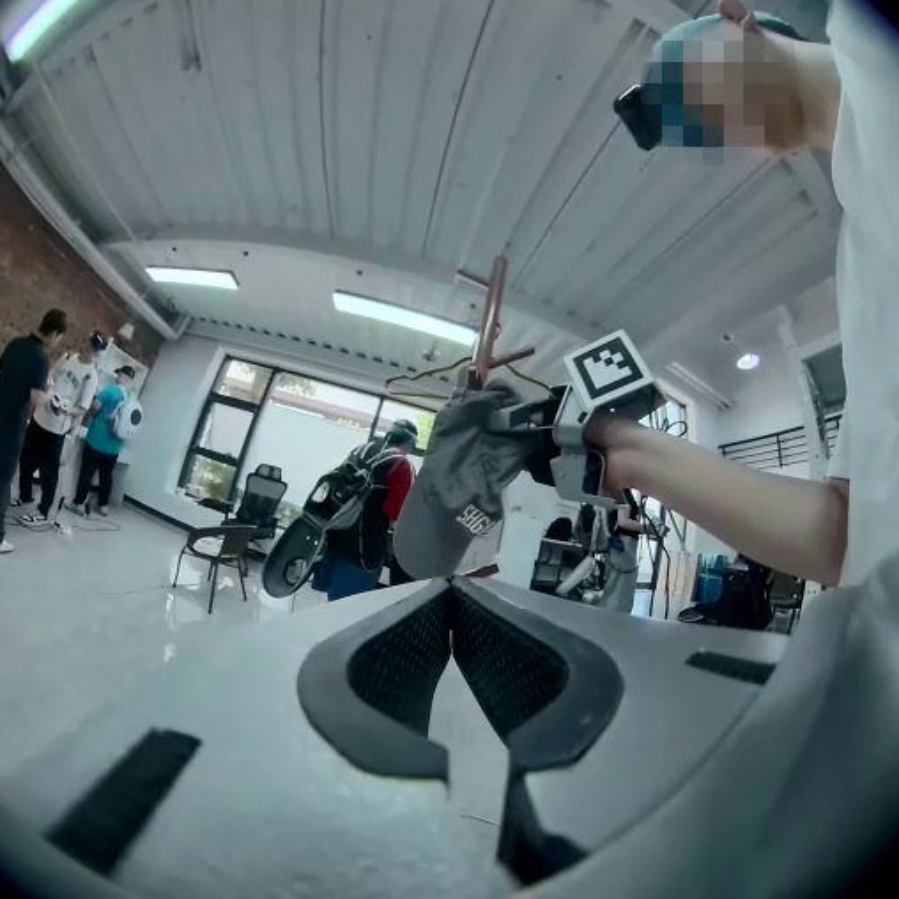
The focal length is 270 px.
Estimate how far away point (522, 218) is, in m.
1.35
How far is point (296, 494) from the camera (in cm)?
332.4
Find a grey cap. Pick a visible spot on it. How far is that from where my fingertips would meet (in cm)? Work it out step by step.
Where the fingertips would meet: pixel (456, 568), depth ≈ 11.0 cm
Grey cap: pixel (453, 503), depth ≈ 31.2 cm
Forward = object depth − fingertip depth = 31.2 − 11.0 = 20.2 cm
Right of the fingertips ≈ 1.1 cm
Down from the fingertips ≈ 1.5 cm
Total distance = √(forward² + right² + down²) = √(20.2² + 1.1² + 1.5²) = 20.3 cm
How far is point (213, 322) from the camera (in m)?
3.18
